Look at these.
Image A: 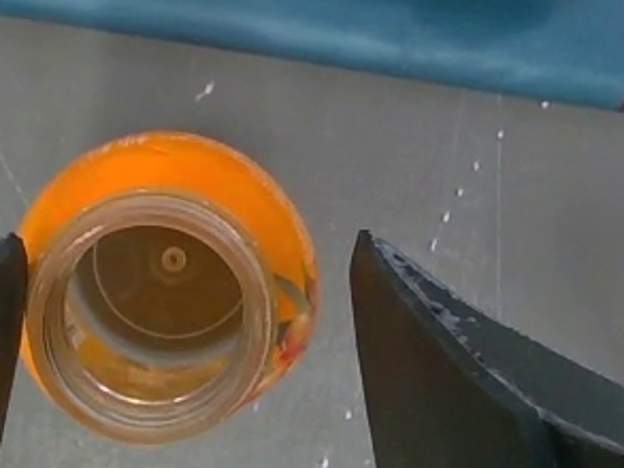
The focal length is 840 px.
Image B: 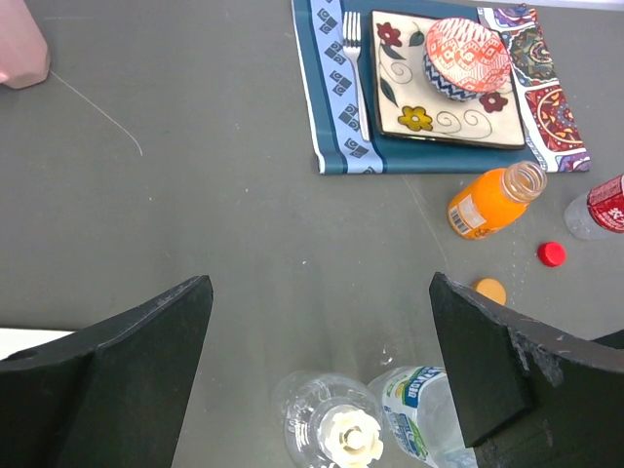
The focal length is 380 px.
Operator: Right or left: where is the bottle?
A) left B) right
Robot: B)
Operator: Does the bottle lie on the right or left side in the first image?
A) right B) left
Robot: B)
